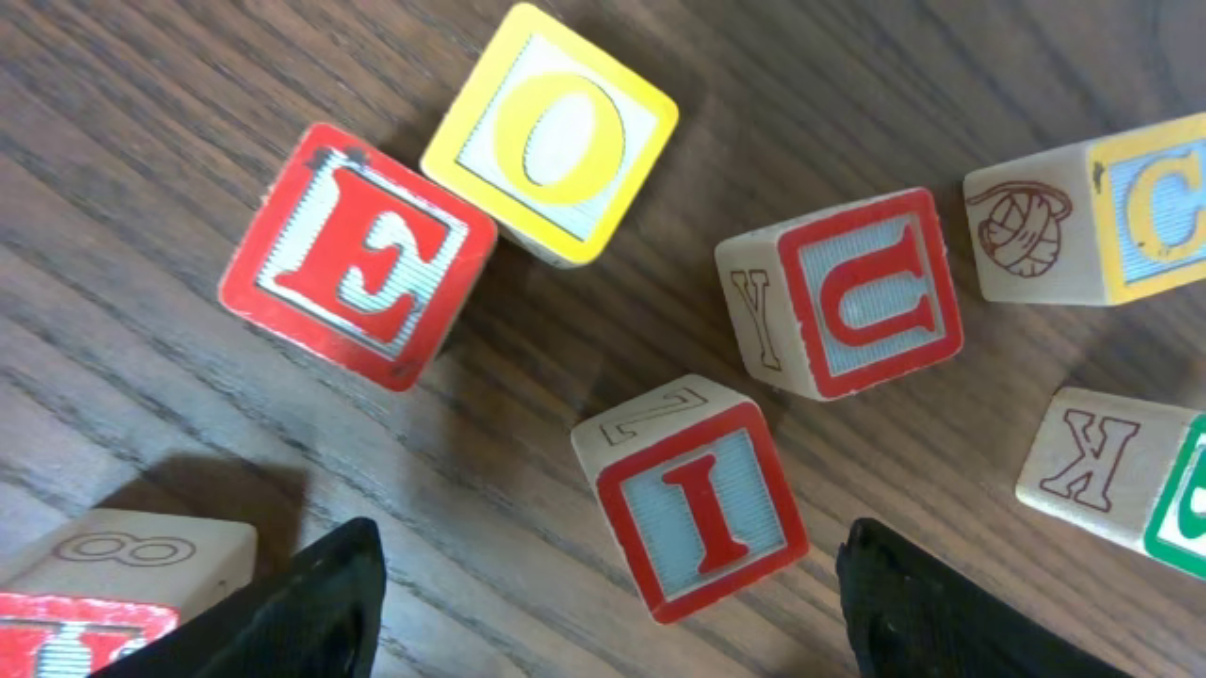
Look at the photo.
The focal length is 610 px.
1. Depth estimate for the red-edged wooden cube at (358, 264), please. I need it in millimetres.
I'd estimate 88mm.
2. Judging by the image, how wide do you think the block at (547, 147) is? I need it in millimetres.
About 30mm across.
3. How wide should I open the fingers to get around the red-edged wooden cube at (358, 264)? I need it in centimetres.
About 3cm, judging by the image.
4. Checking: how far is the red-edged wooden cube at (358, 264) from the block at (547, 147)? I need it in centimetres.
Estimated: 3cm.
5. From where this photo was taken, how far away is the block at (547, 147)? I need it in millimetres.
91mm from the camera.
